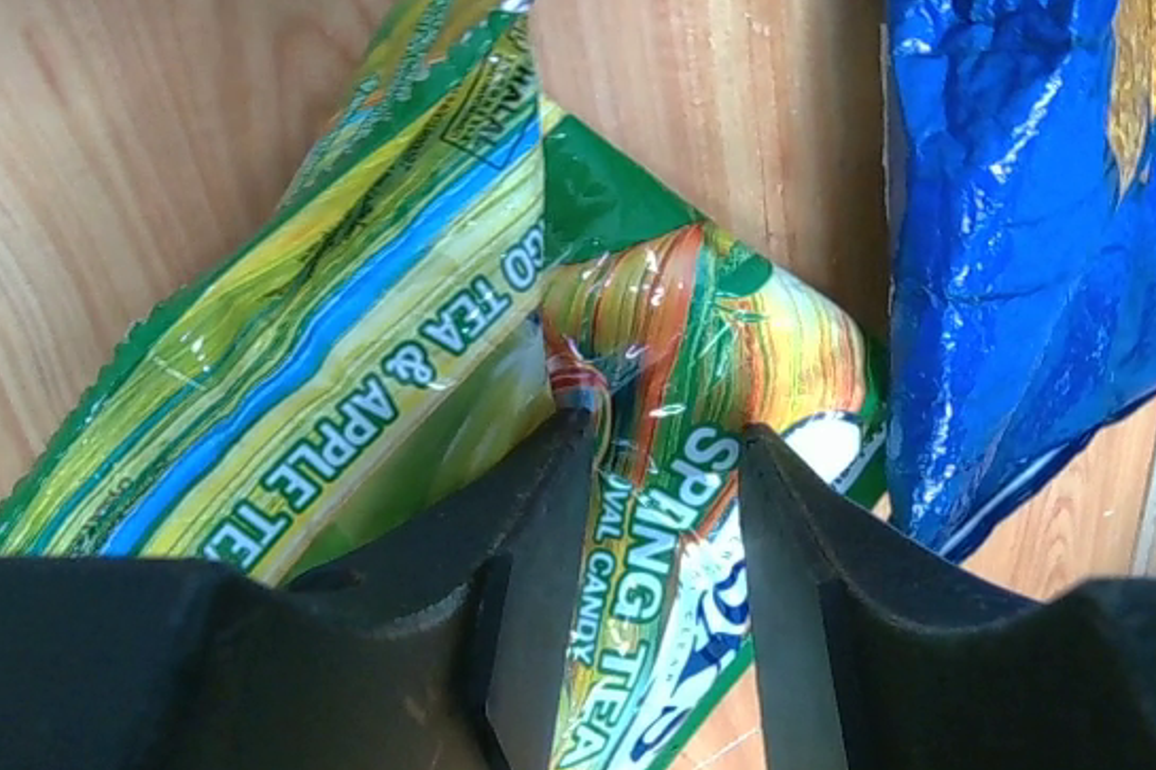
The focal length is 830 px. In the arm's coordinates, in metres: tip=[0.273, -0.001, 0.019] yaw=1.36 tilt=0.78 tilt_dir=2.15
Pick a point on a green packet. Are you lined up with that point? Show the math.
Green packet: at (679, 336)
Spot straight below the gripper: (653, 437)
Offset right in the picture ~ 0.000 m
Offset up in the picture ~ 0.021 m
Picture right, in the arm's axes = (cos(yaw), sin(yaw)) = (cos(1.36), sin(1.36)) = (0.209, 0.978)
Picture up, in the arm's axes = (-sin(yaw), cos(yaw)) = (-0.978, 0.209)
Move = offset right * picture right + offset up * picture up = 0.000 * (0.209, 0.978) + 0.021 * (-0.978, 0.209) = (-0.021, 0.004) m
New position = tip + move = (0.273, -0.001) + (-0.021, 0.004) = (0.252, 0.003) m
Length of the move = sqrt((-0.021)**2 + 0.004**2) = 0.021 m
Lined up (within 0.02 m)? 0.021 >= 0.02, so no
